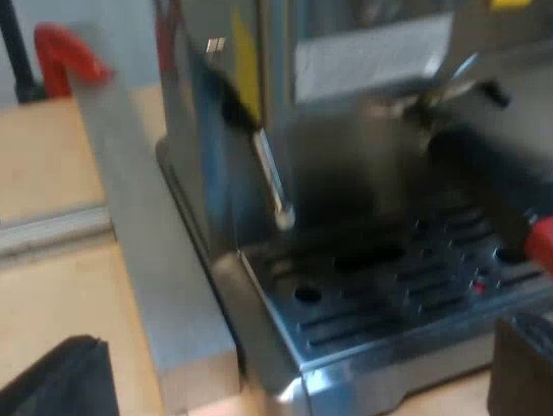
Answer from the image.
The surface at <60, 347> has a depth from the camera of 0.11 meters.
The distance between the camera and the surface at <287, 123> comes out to 0.26 meters.
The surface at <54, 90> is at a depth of 0.72 meters.
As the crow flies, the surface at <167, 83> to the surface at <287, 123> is 0.21 meters.
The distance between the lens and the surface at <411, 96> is 0.27 meters.
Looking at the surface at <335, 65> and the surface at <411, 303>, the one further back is the surface at <411, 303>.
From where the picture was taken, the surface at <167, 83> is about 0.44 meters away.
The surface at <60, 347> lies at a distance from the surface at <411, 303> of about 0.32 meters.
